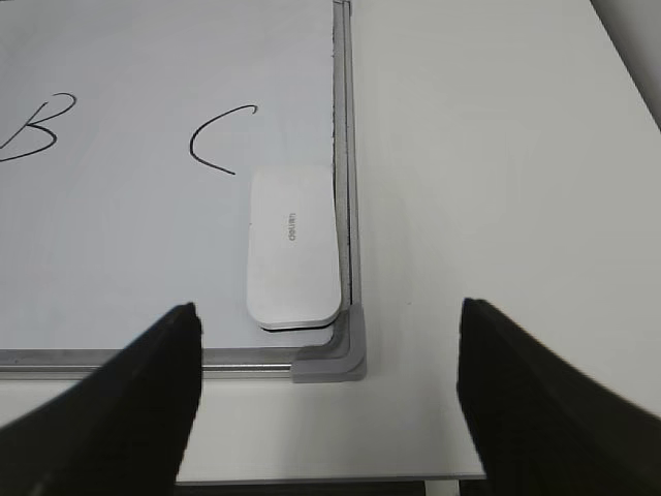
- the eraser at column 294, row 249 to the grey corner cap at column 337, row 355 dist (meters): 0.084
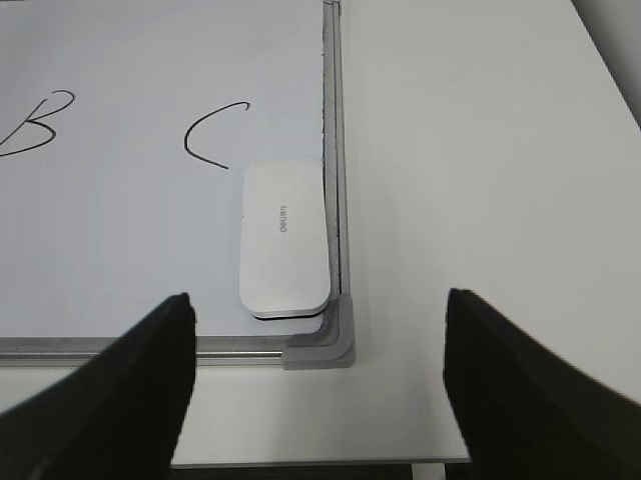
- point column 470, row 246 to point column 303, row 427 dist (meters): 0.181
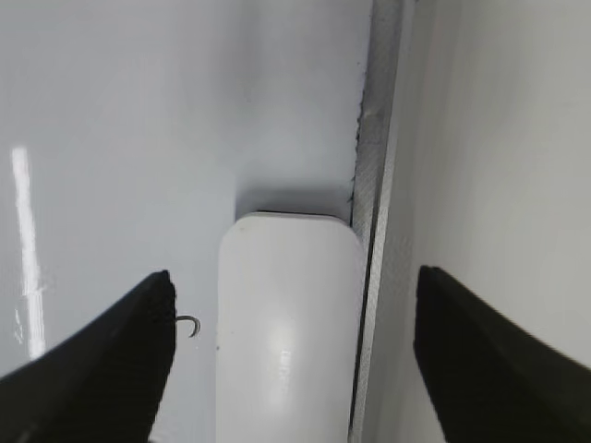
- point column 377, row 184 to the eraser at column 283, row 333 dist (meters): 0.081
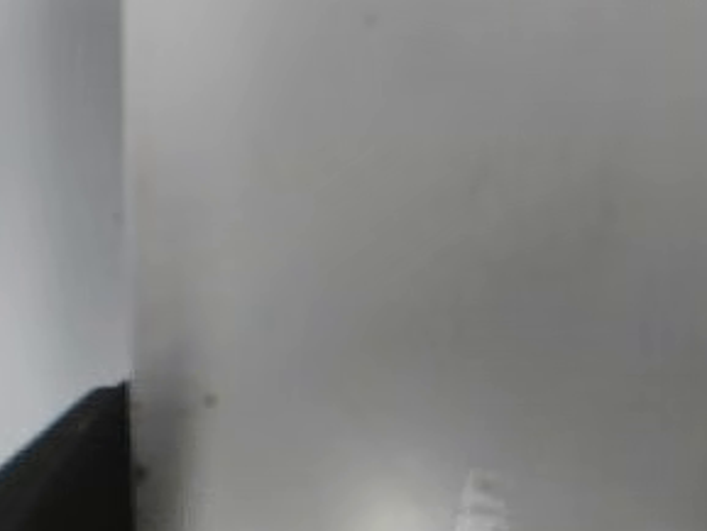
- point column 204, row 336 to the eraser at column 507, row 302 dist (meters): 0.025
